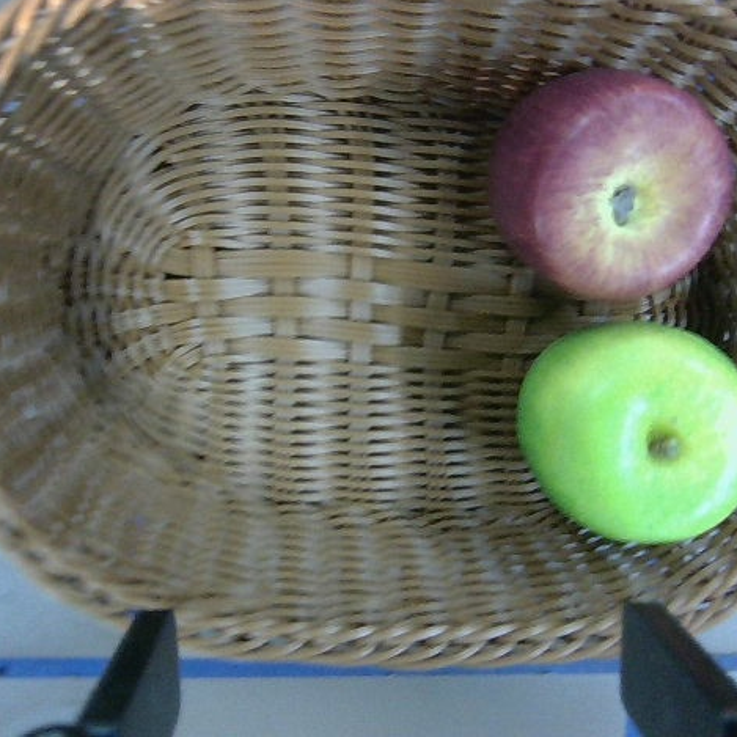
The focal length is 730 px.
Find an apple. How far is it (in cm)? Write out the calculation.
Location: (612, 175)
Opposite edges: (491, 183), (733, 183)
Span in the image = 733 - 491 = 242 px
Actual span: about 7.5 cm
Depth = focal length * actual span / span in the image = 730 * 7.5 / 242 = 22.6 cm
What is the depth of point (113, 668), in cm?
12.2
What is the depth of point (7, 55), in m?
0.216
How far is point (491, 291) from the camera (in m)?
0.301
